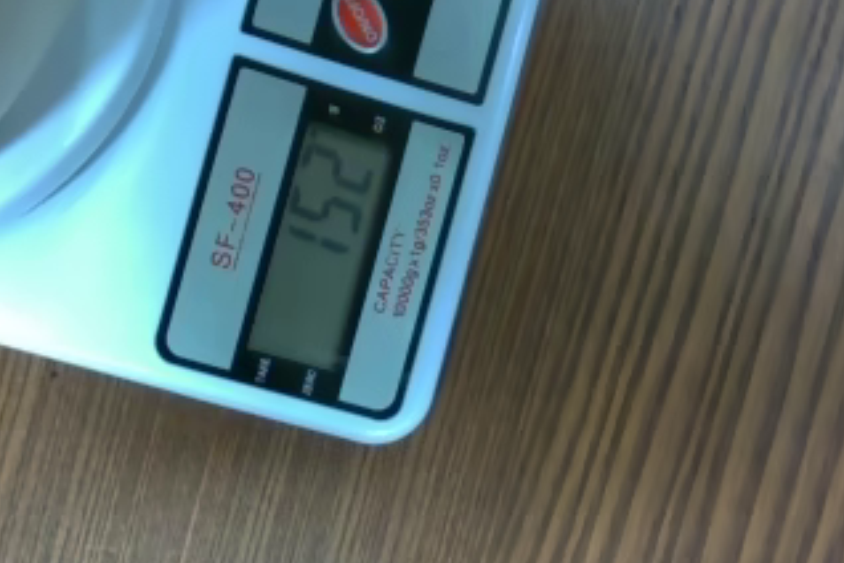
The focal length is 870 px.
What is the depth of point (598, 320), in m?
0.20
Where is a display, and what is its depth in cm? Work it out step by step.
Location: (325, 235)
Edge pixels: (294, 360), (353, 134)
Apparent size = √((353 − 294)² + (360 − 134)²) = 234 px
Actual size ≈ 5.1 cm
Distance from the camera = focal length × actual size ÷ apparent size = 870 × 5.1 ÷ 234 = 19.0 cm
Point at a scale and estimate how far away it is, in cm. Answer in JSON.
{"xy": [200, 229], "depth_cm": 18.6}
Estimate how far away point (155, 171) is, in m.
0.18
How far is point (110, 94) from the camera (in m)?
0.17
